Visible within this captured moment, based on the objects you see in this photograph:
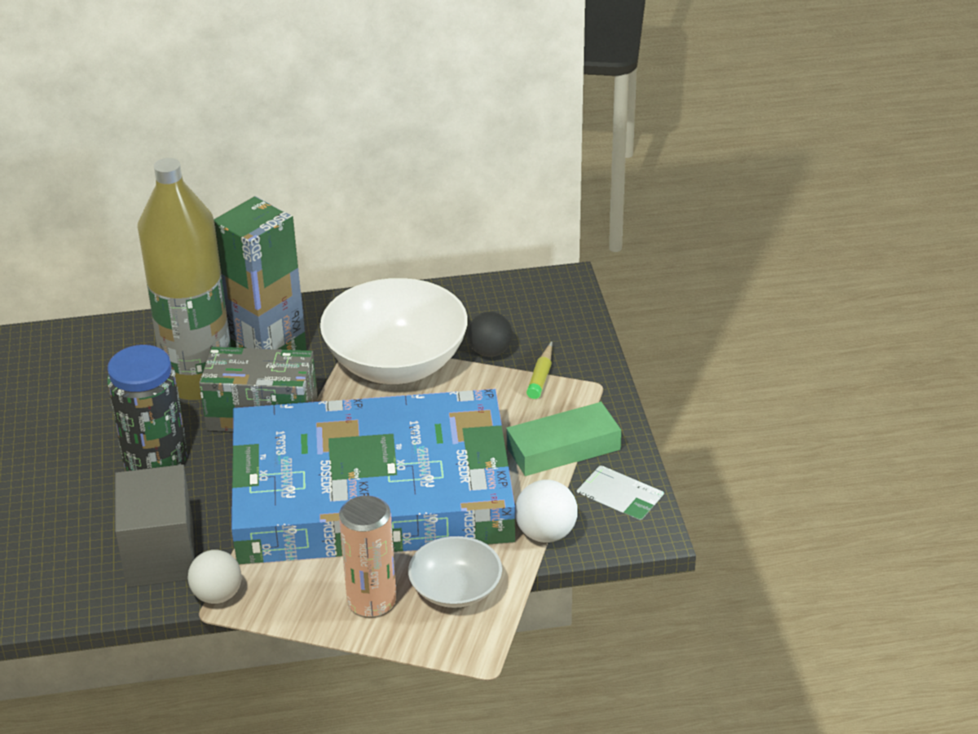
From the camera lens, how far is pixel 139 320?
2329 millimetres

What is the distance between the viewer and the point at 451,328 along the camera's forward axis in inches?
88.58

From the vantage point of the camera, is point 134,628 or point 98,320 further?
point 98,320

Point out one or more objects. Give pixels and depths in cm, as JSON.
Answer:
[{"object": "card", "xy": [620, 493], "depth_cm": 206.1}, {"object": "ball", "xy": [214, 577], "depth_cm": 189.7}]

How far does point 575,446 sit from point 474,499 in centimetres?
17.0

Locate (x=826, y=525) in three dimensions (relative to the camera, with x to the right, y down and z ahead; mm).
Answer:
(604, 283, 3214)

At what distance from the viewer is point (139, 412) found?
2022mm

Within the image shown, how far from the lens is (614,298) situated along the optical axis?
3.751 meters

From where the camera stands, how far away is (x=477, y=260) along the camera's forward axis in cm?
253.4

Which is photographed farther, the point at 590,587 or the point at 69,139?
the point at 590,587

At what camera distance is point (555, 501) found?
1957 millimetres

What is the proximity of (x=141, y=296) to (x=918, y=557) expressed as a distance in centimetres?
146.7

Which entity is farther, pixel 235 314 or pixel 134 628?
pixel 235 314

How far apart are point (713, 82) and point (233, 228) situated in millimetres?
2522

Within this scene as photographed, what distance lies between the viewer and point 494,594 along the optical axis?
1.938 metres

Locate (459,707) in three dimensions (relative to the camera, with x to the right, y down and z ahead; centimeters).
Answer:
(-4.8, 54.9, 290.0)

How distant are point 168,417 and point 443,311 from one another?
15.74 inches

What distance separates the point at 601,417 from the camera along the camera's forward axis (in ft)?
6.940
